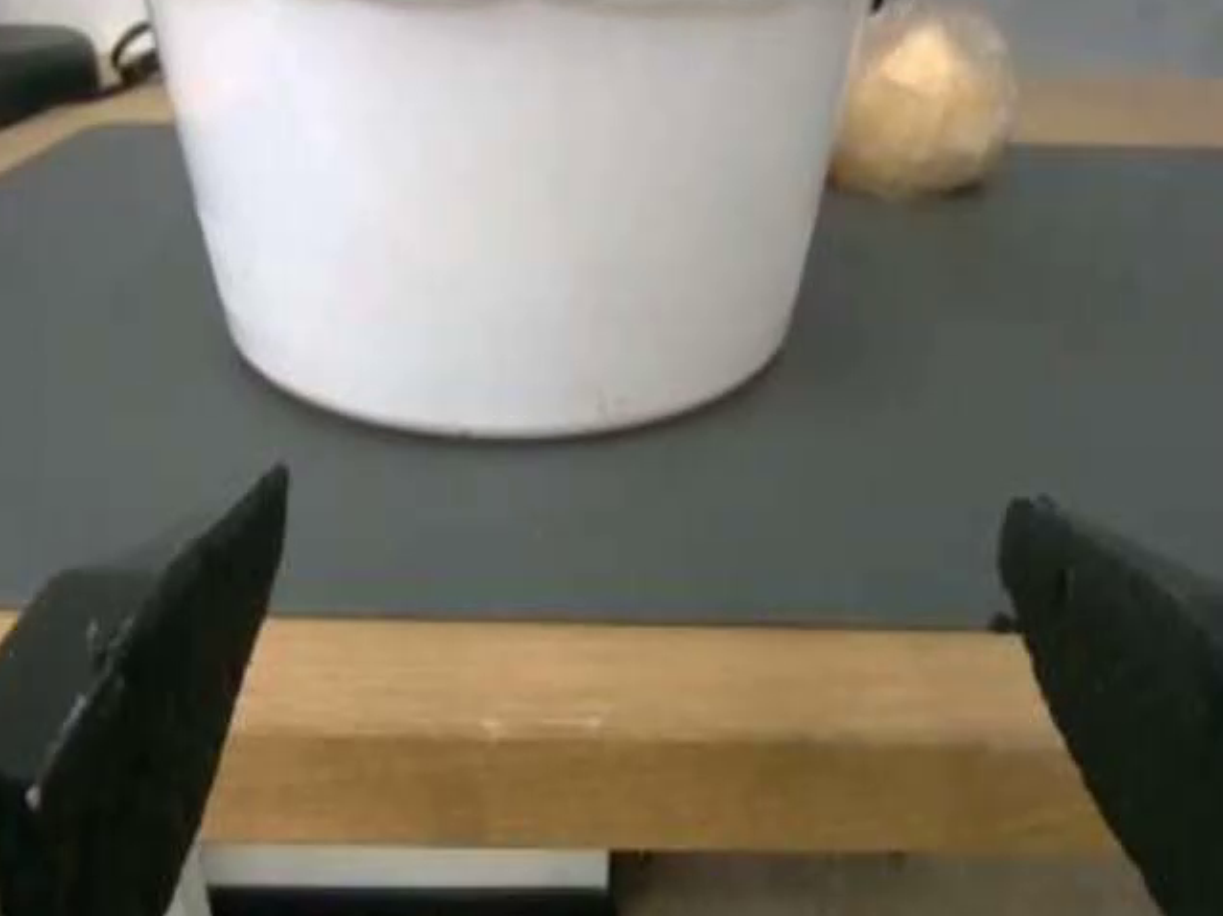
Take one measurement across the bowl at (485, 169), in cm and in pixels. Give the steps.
Physical span ≈ 18.3 cm
Endpoints: (188, 169), (827, 169)
Span in pixels = 827 - 188 = 639 px
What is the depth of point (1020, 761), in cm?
19.2
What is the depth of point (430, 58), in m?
0.21
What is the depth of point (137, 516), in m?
0.24
